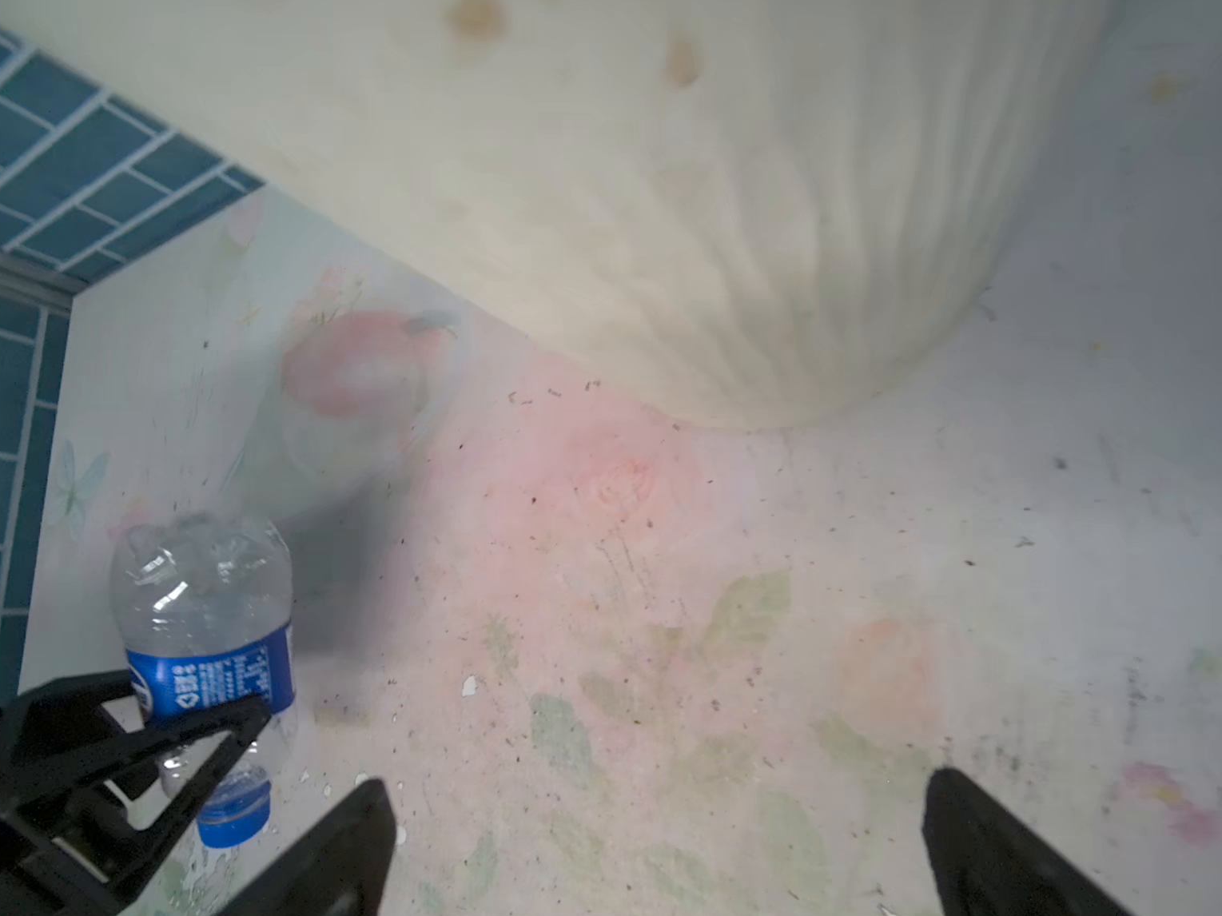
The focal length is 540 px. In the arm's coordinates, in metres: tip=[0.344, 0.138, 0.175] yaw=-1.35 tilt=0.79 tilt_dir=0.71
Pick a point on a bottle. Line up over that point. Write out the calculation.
Bottle: pixel (201, 573)
Spot straight below the gripper: (806, 687)
Gap right in the picture: about -0.232 m
Gap up in the picture: about 0.044 m
Picture right, in the arm's axes = (cos(yaw), sin(yaw)) = (cos(-1.35), sin(-1.35)) = (0.219, -0.976)
Picture up, in the arm's axes = (-sin(yaw), cos(yaw)) = (0.976, 0.219)
Move = gap right * picture right + gap up * picture up = -0.232 * (0.219, -0.976) + 0.044 * (0.976, 0.219) = (-0.008, 0.236) m
Target = tip + move = (0.344, 0.138) + (-0.008, 0.236) = (0.336, 0.374) m
Distance to move = sqrt((-0.008)^2 + 0.236^2) = 0.236 m
Lined up to begin with (within 0.02 m)? 0.236 >= 0.02, so no
